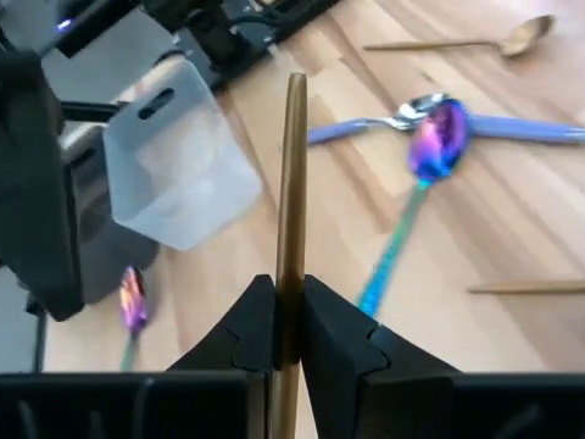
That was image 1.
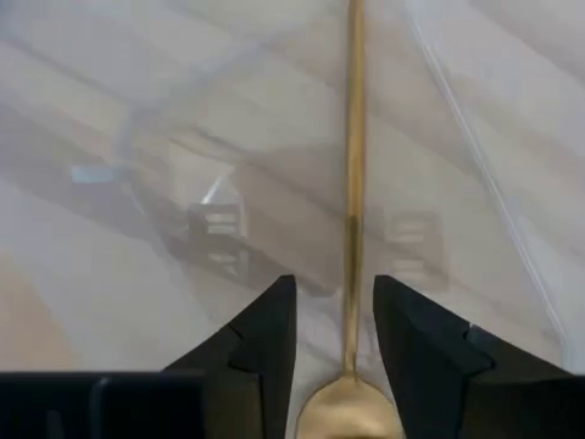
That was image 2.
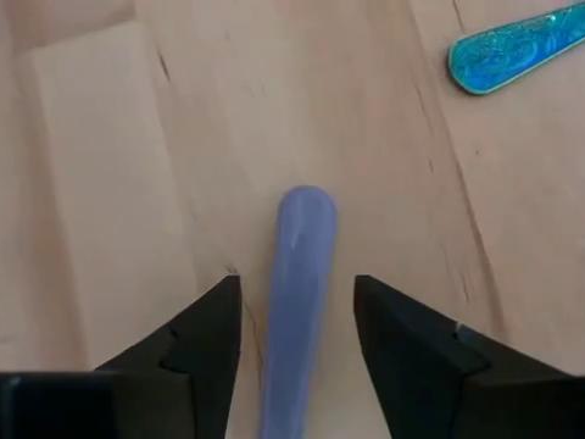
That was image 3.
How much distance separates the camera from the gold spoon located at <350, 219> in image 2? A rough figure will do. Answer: About 149 mm.
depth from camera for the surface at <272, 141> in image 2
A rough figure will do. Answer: About 147 mm.
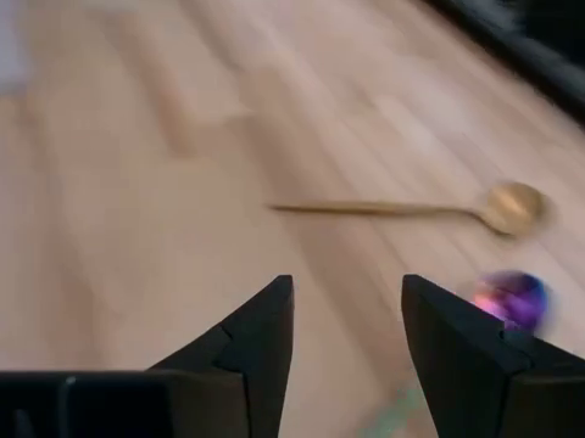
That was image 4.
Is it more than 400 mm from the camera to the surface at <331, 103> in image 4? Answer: No.
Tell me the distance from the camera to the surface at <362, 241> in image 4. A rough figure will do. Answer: About 241 mm.
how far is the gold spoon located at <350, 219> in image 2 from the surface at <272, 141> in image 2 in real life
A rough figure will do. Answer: About 42 mm.
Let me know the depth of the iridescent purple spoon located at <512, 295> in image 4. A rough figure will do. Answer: About 198 mm.
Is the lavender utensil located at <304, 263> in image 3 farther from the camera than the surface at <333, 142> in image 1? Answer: No.
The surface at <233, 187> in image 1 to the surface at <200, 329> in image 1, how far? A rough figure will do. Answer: About 140 mm.
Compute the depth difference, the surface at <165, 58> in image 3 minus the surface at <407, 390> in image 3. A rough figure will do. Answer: About 57 mm.
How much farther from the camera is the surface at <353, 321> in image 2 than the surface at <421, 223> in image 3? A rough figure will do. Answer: 23 mm.
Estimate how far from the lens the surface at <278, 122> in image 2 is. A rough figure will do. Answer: About 146 mm.
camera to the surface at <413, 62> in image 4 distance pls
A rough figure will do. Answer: About 365 mm.
